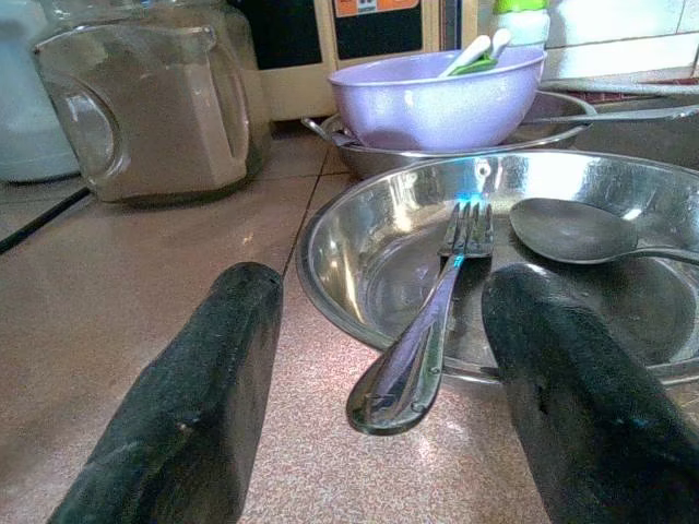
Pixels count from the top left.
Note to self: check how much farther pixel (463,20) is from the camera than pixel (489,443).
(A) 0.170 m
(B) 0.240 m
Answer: B
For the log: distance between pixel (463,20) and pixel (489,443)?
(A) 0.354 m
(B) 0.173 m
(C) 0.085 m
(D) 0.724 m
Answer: A
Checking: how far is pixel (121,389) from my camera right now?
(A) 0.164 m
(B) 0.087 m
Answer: A
